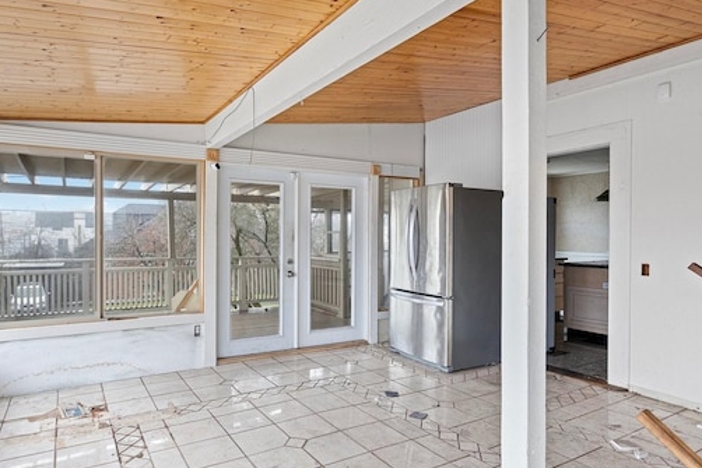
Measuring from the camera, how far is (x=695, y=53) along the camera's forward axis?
11.2 ft

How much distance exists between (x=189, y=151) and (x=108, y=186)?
32.3 inches

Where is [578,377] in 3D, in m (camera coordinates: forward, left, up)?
(4.21, -2.05, -1.31)

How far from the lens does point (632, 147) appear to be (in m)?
3.82

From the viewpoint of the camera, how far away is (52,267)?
3761 millimetres

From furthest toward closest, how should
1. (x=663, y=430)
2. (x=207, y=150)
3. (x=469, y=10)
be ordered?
(x=207, y=150) > (x=469, y=10) > (x=663, y=430)

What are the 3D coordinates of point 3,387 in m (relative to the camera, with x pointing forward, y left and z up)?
(3.46, 2.86, -1.27)

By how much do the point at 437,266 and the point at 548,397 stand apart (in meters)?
1.50

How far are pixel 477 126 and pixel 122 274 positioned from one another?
405 cm

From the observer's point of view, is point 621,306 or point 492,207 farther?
point 492,207

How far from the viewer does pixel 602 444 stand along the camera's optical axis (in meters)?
2.88

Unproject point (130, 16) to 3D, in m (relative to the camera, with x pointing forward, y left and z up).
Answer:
(2.17, 1.08, 1.07)

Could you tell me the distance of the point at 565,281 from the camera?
5.56 m

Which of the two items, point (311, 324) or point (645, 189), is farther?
point (311, 324)

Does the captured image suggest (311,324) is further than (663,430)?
Yes

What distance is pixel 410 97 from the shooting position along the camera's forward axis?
14.6 feet

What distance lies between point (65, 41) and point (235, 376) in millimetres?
2992

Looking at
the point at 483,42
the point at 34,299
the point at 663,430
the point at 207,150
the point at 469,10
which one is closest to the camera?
the point at 663,430

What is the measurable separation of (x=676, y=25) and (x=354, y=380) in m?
3.47

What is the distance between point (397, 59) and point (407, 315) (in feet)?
8.72

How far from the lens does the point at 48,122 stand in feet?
12.2

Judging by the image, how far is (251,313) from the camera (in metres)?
4.83

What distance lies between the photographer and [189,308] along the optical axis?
441 cm
